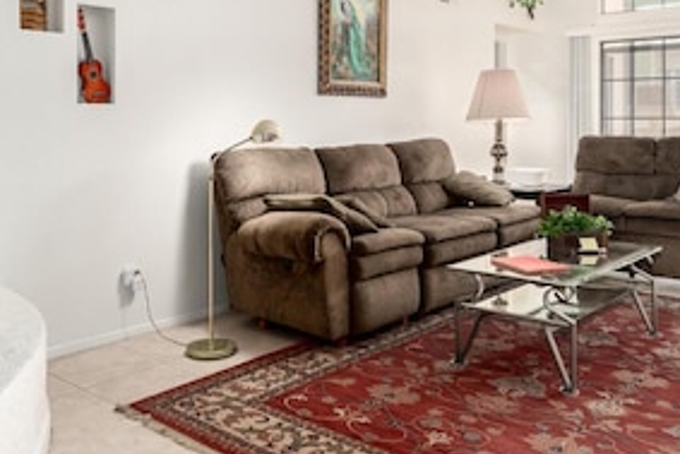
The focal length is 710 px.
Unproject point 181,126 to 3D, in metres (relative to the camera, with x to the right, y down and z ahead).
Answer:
(-0.89, -0.57, 3.87)

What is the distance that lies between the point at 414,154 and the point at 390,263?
1.63 m

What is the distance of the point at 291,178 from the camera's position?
414 centimetres

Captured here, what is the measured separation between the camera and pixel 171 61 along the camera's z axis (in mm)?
3743

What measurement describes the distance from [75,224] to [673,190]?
416 cm

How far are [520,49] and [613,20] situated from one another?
3.16ft

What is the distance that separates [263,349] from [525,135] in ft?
14.8

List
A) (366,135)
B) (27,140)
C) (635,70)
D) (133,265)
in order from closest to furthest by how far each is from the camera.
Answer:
(27,140), (133,265), (366,135), (635,70)

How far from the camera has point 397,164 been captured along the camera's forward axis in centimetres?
499

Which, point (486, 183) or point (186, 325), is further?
point (486, 183)

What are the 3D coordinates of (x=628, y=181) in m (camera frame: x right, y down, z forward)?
(2.16, -0.38, 5.57)

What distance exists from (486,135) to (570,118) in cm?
89

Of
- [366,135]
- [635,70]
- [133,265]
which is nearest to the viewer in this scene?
[133,265]

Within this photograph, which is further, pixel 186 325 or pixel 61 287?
pixel 186 325

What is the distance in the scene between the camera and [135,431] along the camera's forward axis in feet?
8.66

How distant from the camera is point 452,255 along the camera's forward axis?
4169mm

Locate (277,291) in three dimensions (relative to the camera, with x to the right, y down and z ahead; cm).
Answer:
(-33, 31, 369)

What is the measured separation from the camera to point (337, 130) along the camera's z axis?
16.4 feet

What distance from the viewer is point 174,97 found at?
149 inches

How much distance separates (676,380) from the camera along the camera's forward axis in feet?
10.6

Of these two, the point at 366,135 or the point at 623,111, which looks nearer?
the point at 366,135

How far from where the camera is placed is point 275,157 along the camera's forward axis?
13.4ft

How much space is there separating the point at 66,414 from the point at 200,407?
0.50 meters
